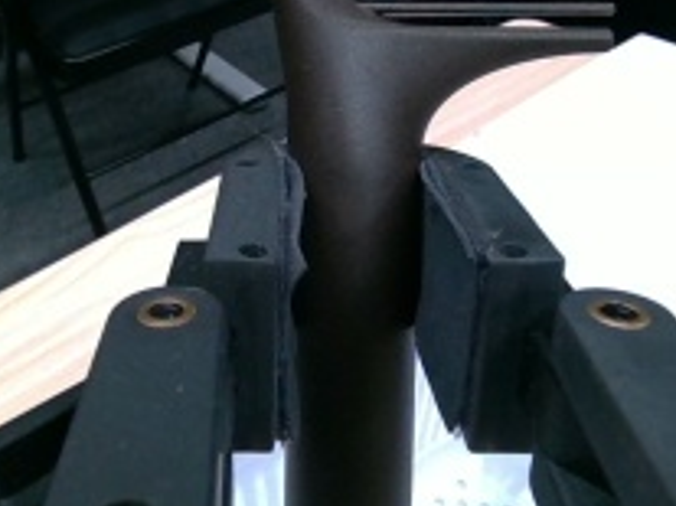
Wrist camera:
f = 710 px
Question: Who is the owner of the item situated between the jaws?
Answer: The photo cannot show that.

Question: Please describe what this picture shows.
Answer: Two gripper jaws are positioned on either side of an upright object with a curved arm near its top, above a table, with a dark metal-legged piece of furniture in the background.

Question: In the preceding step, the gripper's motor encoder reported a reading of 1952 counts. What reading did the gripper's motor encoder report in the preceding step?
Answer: 1952 counts.

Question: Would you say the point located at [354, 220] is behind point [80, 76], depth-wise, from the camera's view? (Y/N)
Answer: N

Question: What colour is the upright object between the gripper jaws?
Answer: The upright object is dark brown.

